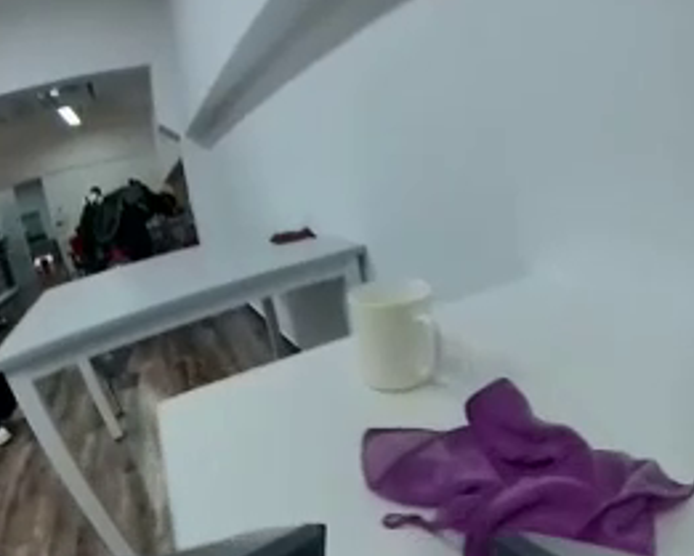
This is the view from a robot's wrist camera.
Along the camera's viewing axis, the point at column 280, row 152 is 157 centimeters out.
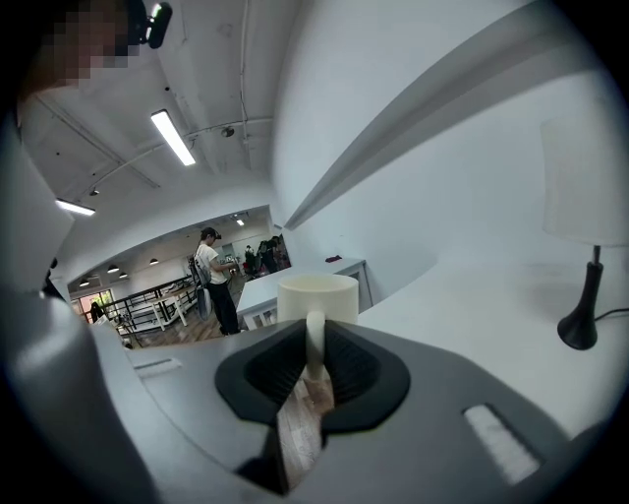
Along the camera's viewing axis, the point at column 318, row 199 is 156 centimeters out.
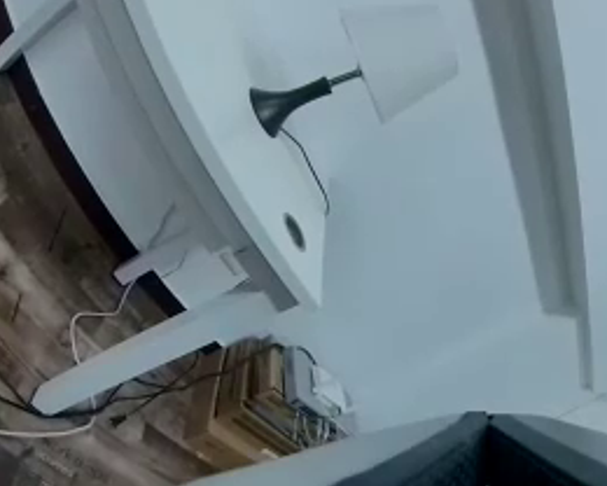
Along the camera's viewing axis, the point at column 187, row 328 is 61 centimeters out.
